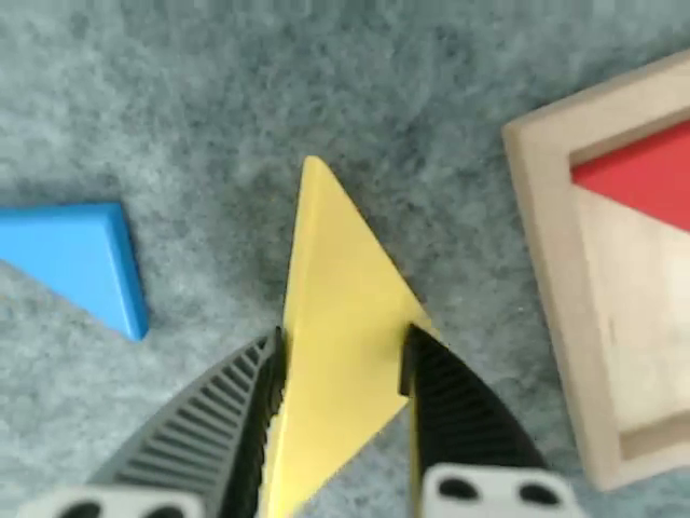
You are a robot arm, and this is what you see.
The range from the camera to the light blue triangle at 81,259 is 4 in.
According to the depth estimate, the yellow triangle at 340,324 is 4 in from the camera.
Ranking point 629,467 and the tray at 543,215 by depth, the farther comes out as point 629,467.
